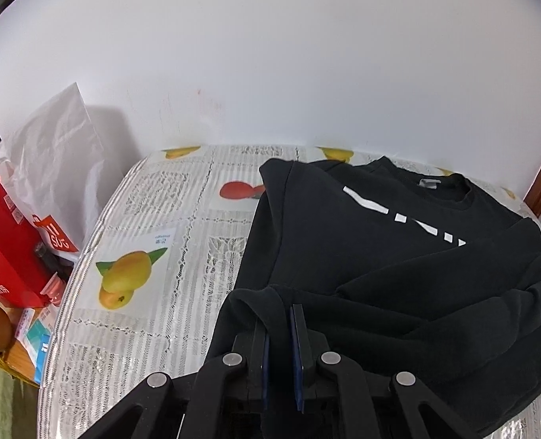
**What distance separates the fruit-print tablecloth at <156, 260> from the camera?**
20.5 centimetres or so.

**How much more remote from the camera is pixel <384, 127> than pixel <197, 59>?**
Around 6.2 centimetres deeper.

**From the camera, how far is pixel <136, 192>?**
Roughly 28.0 centimetres.

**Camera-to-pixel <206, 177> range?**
I'd estimate 29.8 centimetres.

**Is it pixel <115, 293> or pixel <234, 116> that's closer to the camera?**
Pixel <115, 293>, it seems.

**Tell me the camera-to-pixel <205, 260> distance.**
About 20.8 centimetres.

